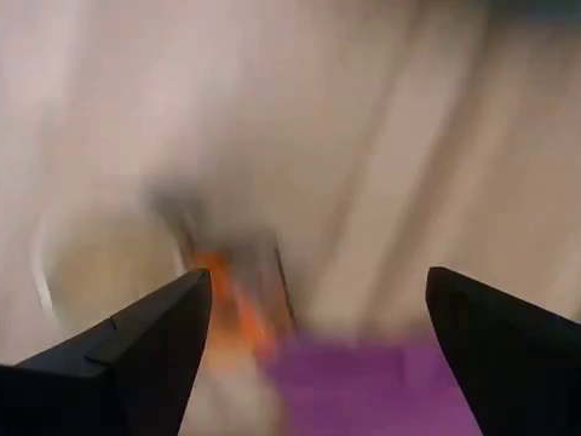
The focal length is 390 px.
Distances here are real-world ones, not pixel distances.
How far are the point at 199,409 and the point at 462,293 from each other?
0.878ft

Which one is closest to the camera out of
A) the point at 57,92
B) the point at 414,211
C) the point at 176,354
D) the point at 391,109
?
the point at 176,354

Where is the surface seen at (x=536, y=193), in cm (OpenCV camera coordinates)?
(18.6, -1.9, 30.1)

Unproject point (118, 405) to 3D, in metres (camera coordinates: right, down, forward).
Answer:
(-0.027, 0.029, 0.060)

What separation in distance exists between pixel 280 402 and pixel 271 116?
0.210m

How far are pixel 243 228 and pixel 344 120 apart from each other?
99 mm

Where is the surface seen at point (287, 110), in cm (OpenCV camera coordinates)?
(-0.2, -6.9, 25.6)

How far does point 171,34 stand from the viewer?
9.19 inches

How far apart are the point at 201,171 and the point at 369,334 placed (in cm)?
17.6

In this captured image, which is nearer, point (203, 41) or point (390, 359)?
point (203, 41)

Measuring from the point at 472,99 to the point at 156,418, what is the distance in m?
0.278

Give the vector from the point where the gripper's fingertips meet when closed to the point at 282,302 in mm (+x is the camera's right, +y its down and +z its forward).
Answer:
(-12, 40, 171)

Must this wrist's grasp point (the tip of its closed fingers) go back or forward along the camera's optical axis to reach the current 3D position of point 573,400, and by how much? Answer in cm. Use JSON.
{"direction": "back", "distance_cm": 4.9}

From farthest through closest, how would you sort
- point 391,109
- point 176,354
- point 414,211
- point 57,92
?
point 414,211 > point 391,109 > point 57,92 > point 176,354

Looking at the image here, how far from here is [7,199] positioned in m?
0.240

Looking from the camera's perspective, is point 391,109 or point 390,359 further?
point 390,359

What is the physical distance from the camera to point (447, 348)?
0.096 m

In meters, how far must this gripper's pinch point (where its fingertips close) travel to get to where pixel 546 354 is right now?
0.057

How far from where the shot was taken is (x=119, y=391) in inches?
2.37

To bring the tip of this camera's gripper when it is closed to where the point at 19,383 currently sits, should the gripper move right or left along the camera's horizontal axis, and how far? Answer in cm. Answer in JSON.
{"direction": "left", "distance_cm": 3.5}

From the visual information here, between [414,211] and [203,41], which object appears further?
[414,211]

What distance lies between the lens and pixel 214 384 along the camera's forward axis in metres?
0.292

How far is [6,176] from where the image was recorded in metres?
0.237

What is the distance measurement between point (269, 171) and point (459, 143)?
0.447 feet

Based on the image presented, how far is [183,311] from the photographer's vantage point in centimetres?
8.6

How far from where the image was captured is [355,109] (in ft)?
0.862

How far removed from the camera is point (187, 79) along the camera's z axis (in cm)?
24.1
